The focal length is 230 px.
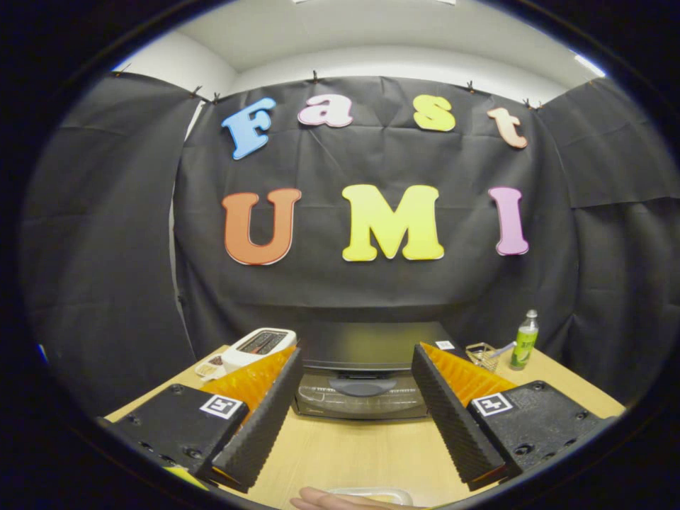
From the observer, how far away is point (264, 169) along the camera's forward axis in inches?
32.53

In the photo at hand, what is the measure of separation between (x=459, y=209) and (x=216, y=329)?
106.2cm

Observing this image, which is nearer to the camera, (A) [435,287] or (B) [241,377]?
(B) [241,377]

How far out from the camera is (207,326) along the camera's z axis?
0.776m

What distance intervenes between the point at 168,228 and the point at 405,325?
92.4cm

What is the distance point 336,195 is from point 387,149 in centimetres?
30.6

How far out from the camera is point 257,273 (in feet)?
2.514

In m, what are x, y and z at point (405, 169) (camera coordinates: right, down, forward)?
(0.243, -0.377, 0.807)

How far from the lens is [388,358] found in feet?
1.163

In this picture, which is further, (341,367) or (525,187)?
(525,187)

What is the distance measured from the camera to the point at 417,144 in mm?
809

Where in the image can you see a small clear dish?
(382, 495)

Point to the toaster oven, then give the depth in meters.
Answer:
(365, 375), 0.318 meters

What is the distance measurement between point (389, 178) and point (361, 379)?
0.756 metres

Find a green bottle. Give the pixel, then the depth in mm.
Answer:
[524, 342], 424 mm

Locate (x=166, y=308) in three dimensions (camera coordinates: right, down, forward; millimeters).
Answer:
(-680, 225, 692)

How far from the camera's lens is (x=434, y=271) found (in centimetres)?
72.1

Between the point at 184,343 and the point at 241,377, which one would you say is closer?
the point at 241,377

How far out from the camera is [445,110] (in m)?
0.809

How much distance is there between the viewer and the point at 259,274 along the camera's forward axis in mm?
765
